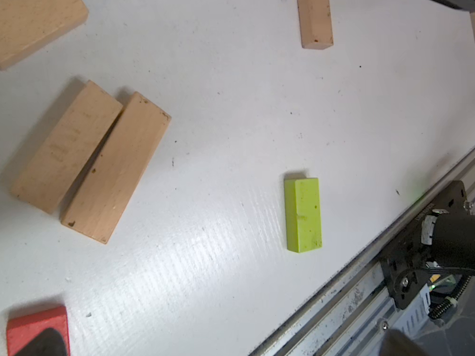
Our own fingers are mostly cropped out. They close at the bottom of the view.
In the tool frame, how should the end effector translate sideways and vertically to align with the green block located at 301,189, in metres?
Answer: Aligning the claw with the green block located at 301,189 in the gripper's own frame takes 0.069 m to the right and 0.053 m down.
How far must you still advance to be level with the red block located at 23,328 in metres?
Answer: Around 0.052 m forward.
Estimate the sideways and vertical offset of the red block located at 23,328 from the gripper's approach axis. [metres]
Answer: The sideways and vertical offset from the gripper's axis to the red block located at 23,328 is 0.106 m to the left and 0.061 m down.
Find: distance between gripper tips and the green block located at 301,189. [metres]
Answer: Around 0.195 m to the green block located at 301,189.
